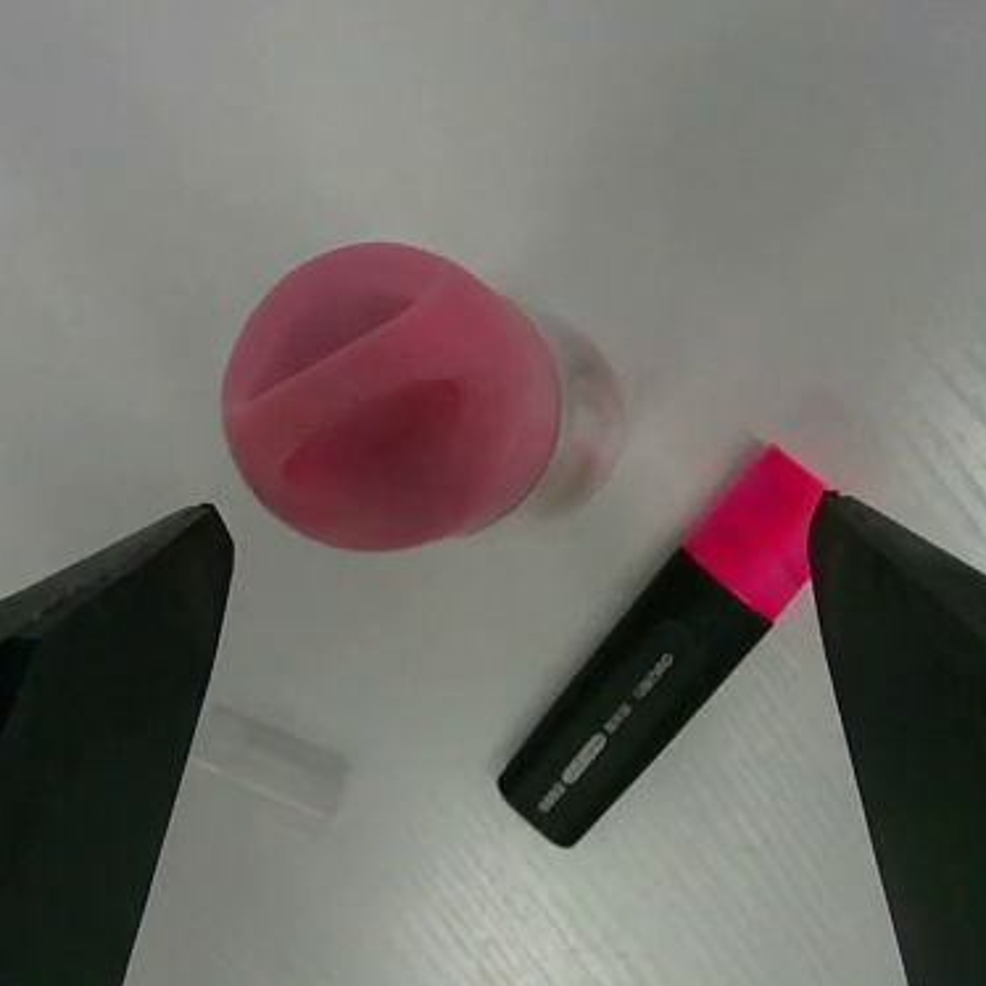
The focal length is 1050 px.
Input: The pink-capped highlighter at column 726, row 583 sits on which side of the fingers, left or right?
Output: Right
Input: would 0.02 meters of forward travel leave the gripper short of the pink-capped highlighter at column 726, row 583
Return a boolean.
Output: True
